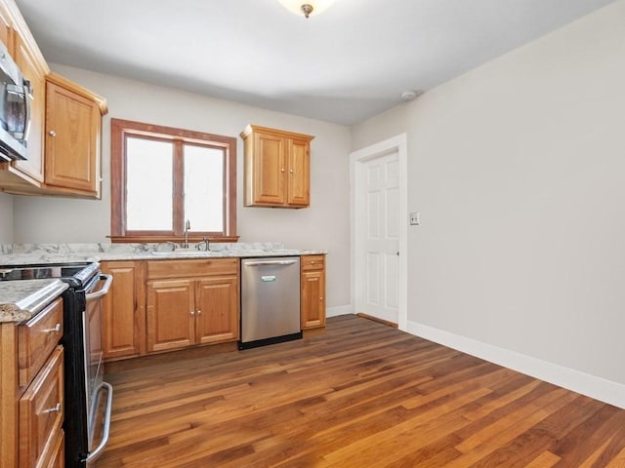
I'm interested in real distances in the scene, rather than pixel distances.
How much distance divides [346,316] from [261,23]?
3.34 m

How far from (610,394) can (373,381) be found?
1.46m

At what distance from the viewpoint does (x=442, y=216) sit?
3176 millimetres

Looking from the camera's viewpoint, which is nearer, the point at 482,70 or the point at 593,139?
the point at 593,139

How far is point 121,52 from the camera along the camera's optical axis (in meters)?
2.63

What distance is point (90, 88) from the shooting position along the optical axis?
293 centimetres

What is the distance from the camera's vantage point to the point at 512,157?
8.60ft

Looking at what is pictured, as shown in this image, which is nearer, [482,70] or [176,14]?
[176,14]

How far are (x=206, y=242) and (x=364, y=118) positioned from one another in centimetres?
249

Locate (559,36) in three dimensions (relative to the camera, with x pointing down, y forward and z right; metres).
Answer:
(-1.42, 2.35, 1.78)

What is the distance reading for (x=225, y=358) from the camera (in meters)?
2.81

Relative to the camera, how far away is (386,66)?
113 inches

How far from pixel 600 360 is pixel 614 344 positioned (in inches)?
5.4

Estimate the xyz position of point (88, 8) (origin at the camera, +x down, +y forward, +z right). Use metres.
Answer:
(-1.48, 2.14, -1.47)

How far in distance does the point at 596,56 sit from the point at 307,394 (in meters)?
2.95

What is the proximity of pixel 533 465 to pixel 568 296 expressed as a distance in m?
1.27

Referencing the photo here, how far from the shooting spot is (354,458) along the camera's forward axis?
152 centimetres

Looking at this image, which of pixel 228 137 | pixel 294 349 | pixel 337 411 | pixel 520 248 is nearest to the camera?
pixel 337 411

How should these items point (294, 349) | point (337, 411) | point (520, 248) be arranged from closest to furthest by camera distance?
point (337, 411), point (520, 248), point (294, 349)

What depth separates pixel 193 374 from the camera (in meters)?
2.47

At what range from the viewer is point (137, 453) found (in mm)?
1553

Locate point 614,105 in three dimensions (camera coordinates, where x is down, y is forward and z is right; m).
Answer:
(-0.82, 2.08, 1.93)

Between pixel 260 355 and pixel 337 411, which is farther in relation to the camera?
pixel 260 355
